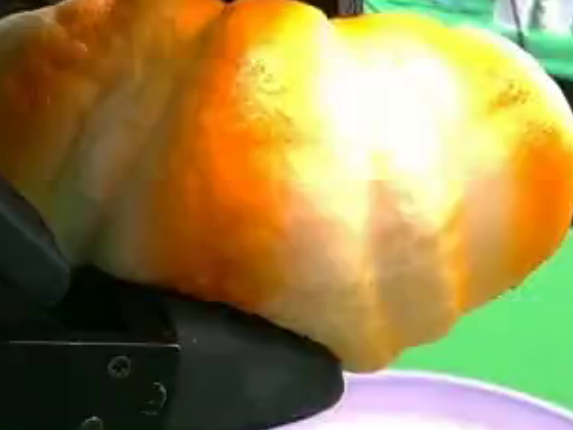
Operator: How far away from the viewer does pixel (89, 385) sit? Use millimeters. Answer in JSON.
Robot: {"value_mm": 87}
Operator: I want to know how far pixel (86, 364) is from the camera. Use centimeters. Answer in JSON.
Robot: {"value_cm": 9}
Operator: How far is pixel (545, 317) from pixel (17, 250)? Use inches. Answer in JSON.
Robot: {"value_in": 16}
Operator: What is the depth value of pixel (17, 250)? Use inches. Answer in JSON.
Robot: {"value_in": 3}
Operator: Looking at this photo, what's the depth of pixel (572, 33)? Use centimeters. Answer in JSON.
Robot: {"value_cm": 99}
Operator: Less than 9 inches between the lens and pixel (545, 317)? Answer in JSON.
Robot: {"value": false}
